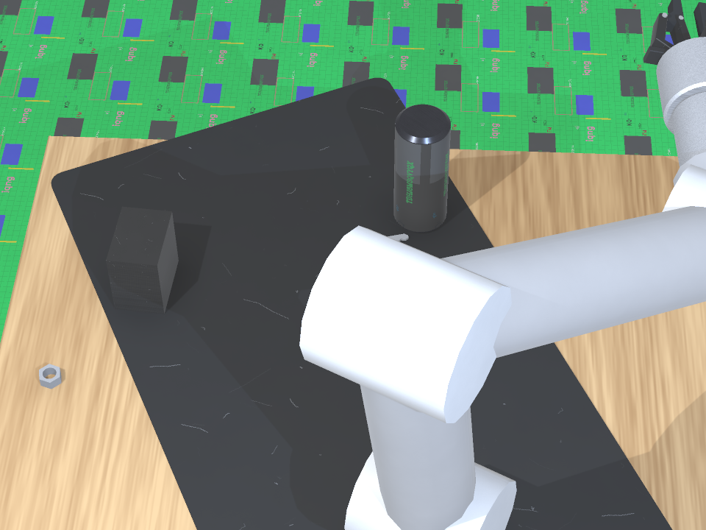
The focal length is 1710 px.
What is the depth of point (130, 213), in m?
1.633
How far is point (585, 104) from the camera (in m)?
3.051
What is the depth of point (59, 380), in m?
1.592
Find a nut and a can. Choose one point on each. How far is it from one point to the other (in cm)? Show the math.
Nut: pixel (48, 372), depth ≈ 160.0 cm
Can: pixel (421, 167), depth ≈ 163.3 cm
Difference in the image plane ≈ 40.0 cm
Depth difference = 163.3 − 160.0 = 3.3 cm
Straight-line distance = √(difference in the image plane² + depth difference²) = √(40.0² + 3.3²) = 40.1 cm
